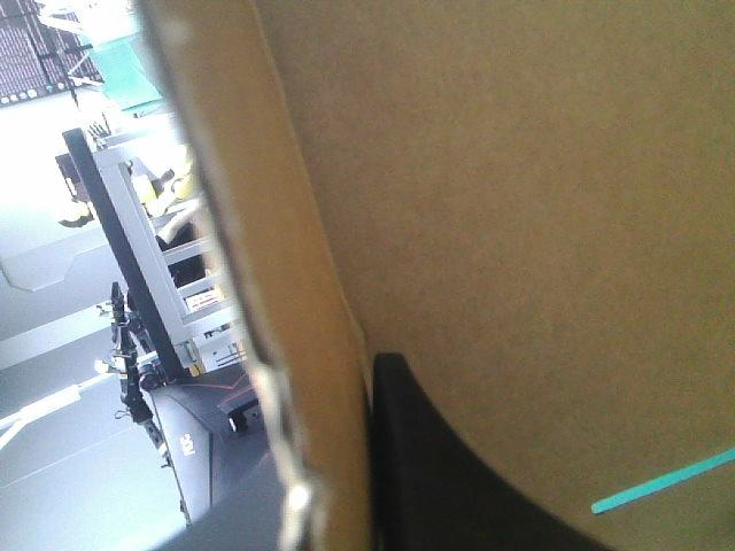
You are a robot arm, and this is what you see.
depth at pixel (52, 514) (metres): 3.76
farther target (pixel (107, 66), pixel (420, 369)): pixel (107, 66)
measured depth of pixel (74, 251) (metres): 5.29
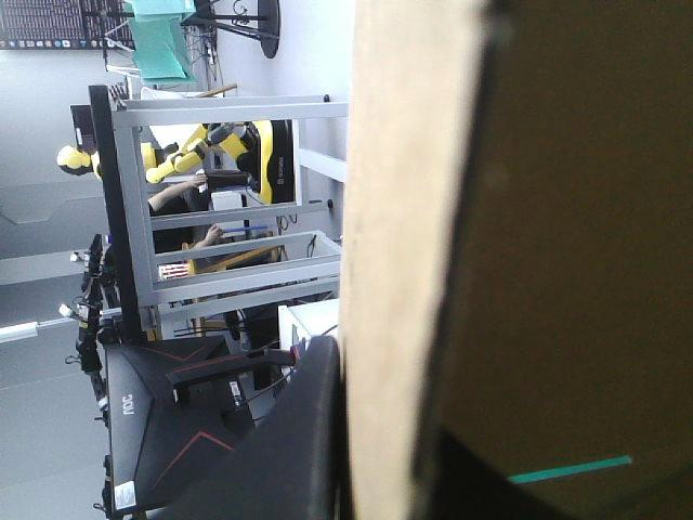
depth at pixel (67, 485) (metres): 3.38
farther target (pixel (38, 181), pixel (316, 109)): pixel (38, 181)
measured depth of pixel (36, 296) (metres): 4.93
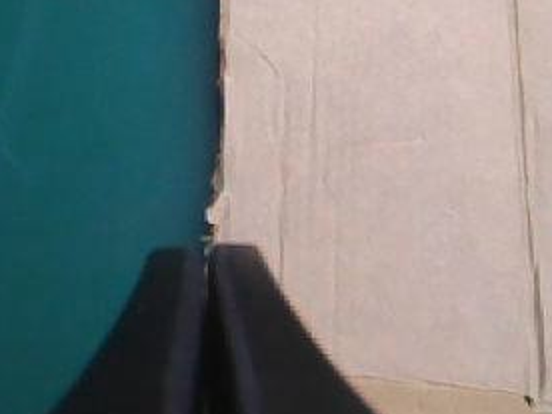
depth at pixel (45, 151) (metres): 0.33
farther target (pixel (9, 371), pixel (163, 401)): pixel (9, 371)
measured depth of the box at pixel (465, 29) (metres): 0.34
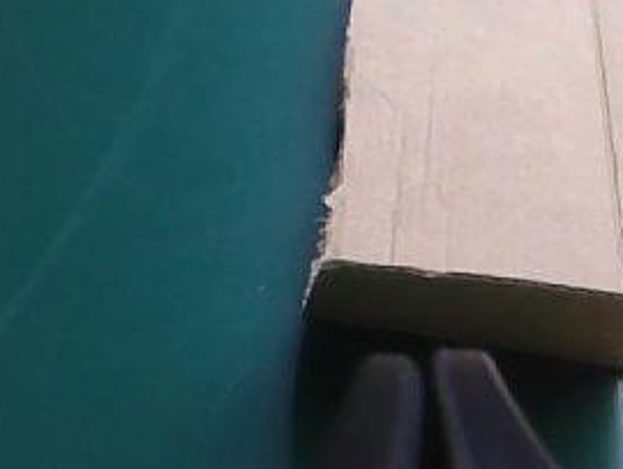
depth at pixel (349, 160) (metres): 0.40
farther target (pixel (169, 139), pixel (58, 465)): pixel (169, 139)
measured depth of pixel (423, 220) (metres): 0.38
